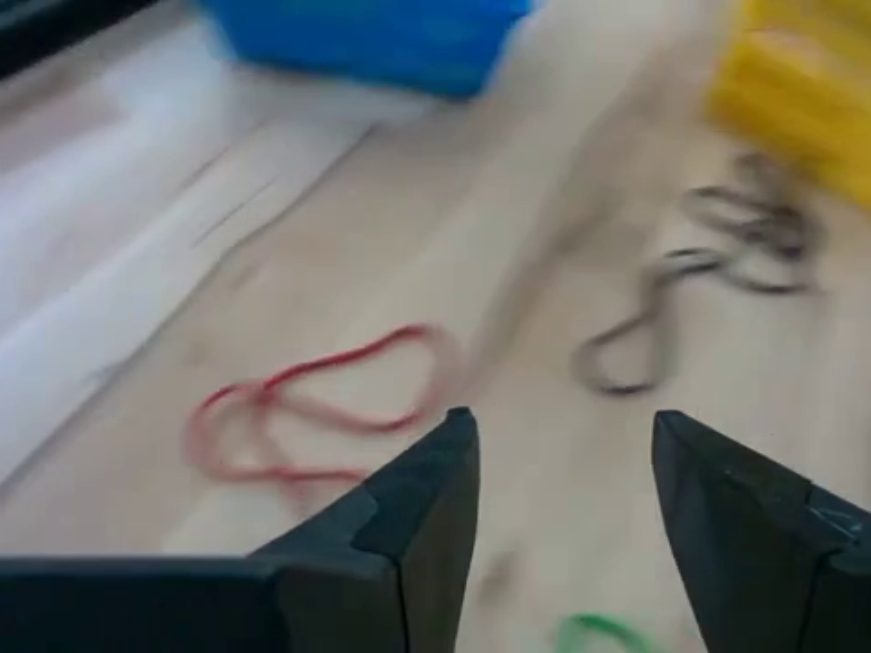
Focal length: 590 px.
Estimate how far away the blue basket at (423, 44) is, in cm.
27.5
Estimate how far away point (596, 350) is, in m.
0.240
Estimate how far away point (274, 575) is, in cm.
3.5
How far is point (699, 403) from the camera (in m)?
0.238
